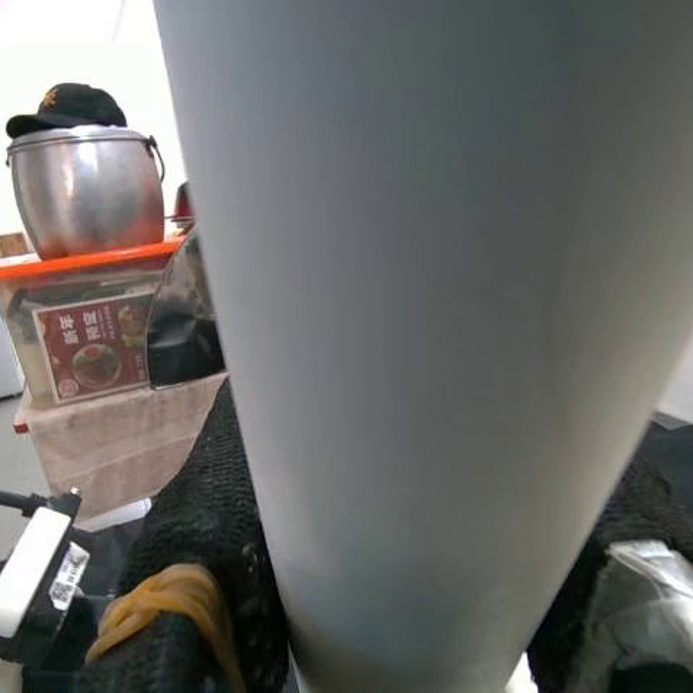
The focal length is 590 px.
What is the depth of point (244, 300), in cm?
5.0
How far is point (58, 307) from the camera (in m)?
1.030
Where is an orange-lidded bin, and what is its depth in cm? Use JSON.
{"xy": [76, 311], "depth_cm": 104.1}
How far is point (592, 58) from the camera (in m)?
0.040
